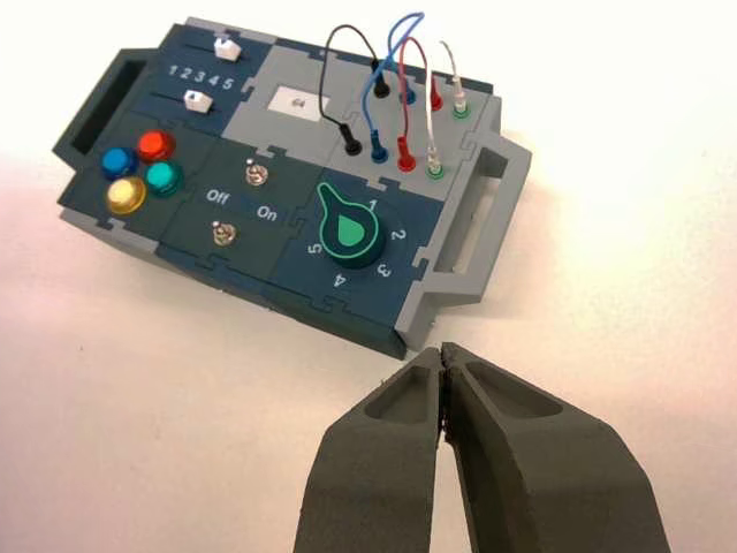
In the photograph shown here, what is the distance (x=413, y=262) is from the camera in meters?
0.34

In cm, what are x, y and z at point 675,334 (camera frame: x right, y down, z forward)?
(24.3, 4.6, 36.5)

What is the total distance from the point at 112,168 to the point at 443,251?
282 mm

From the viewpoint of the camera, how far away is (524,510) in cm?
6.9

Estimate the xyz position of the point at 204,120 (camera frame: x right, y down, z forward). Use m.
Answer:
(-0.137, -0.132, 0.427)

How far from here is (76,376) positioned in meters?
0.47

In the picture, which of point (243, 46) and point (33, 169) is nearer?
point (243, 46)

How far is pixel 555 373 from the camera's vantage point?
0.38m

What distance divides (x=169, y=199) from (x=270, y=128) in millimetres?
99

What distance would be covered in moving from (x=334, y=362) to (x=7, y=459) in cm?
30.5

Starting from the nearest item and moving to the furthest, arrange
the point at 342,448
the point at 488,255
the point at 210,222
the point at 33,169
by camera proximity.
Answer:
1. the point at 342,448
2. the point at 488,255
3. the point at 210,222
4. the point at 33,169

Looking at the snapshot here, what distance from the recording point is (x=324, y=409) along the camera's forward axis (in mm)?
410

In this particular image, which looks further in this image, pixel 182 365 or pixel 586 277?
pixel 182 365

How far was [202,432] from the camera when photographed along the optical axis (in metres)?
0.43

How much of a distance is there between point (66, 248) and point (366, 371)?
343 mm

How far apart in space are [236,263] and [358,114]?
0.15 meters

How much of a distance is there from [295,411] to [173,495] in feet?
0.39

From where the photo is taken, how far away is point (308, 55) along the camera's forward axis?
429 millimetres

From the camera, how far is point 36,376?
1.587 ft

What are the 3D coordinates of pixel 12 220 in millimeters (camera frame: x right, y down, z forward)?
(-377, -60, 554)

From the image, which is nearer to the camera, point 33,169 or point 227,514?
point 227,514

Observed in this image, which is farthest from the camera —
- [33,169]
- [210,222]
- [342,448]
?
[33,169]

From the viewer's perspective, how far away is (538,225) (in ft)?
1.38
